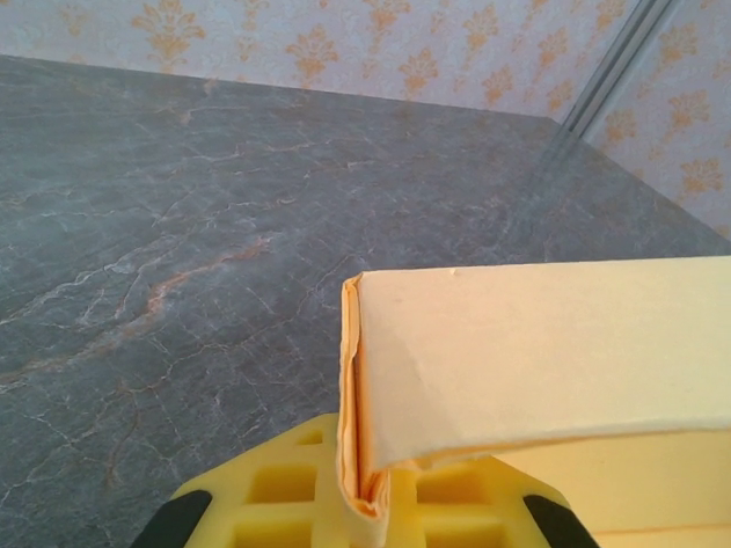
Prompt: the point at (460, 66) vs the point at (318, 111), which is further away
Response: The point at (460, 66)

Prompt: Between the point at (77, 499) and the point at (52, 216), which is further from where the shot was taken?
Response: The point at (52, 216)

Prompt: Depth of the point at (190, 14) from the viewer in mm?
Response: 396 millimeters

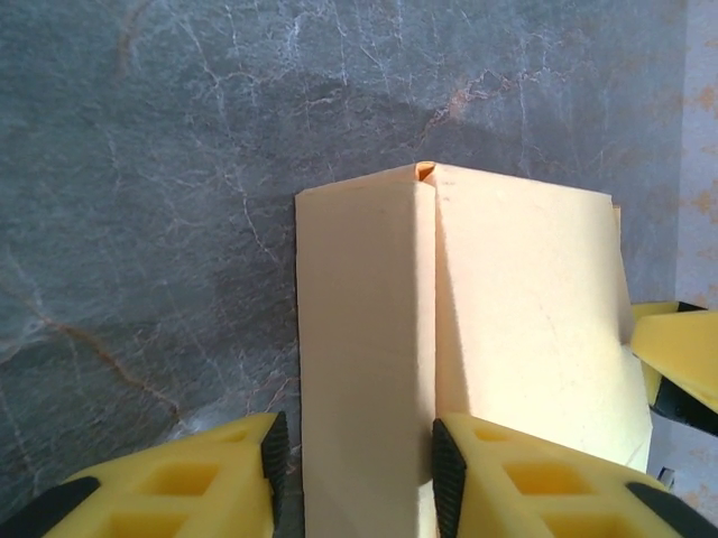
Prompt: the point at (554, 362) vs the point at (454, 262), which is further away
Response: The point at (554, 362)

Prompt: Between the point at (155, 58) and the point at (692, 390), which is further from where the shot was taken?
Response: The point at (692, 390)

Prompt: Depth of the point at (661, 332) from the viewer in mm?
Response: 162 millimeters

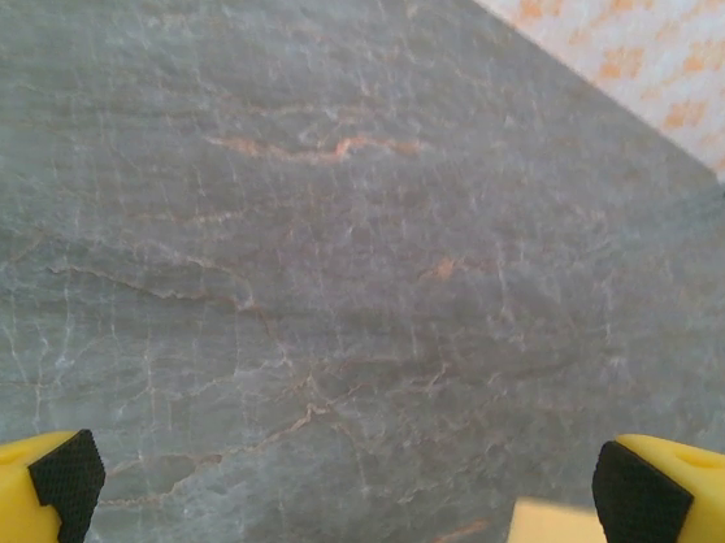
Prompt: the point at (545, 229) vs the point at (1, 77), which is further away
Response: The point at (545, 229)

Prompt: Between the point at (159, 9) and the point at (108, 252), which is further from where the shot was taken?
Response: The point at (159, 9)

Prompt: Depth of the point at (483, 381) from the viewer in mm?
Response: 359 millimeters

